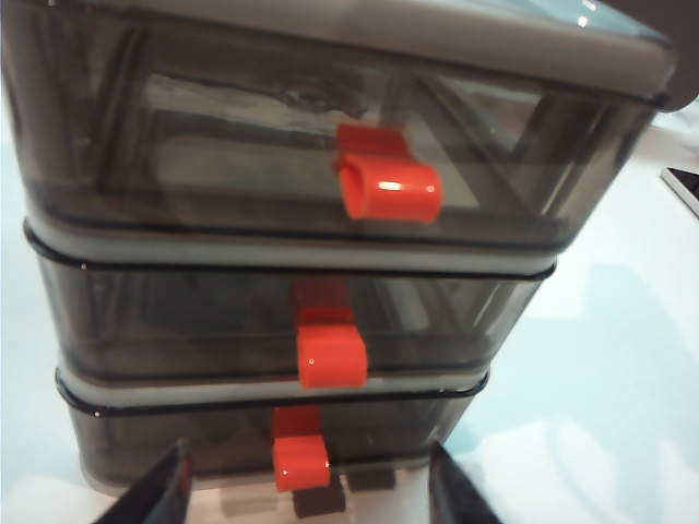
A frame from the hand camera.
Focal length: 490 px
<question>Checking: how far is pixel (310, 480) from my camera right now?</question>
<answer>145 mm</answer>
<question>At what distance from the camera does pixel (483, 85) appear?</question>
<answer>89 mm</answer>
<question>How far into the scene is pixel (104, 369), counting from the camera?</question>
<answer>121 mm</answer>
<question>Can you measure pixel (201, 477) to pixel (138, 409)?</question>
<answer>43 mm</answer>
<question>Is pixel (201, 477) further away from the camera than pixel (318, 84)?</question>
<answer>yes</answer>
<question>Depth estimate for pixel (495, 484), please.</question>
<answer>193 mm</answer>
